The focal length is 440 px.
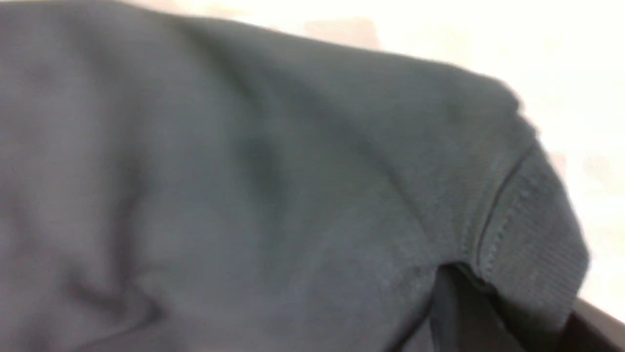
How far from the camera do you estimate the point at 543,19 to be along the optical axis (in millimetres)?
217

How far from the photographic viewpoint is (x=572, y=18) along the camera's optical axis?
0.216 meters

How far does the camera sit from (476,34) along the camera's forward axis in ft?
0.716

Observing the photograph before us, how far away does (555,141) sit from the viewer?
229 mm

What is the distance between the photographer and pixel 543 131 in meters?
0.228

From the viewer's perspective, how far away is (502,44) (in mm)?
220

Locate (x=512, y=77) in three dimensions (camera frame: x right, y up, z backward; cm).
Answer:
(9.6, 5.3, -22.3)

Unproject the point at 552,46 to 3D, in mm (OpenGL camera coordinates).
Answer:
(114, 68, -220)

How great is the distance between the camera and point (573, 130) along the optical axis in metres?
0.228

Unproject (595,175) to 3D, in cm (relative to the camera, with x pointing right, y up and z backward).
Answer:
(14.3, 0.4, -23.2)

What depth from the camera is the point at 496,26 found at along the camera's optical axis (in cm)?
21.7

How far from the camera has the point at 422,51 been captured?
0.221 metres
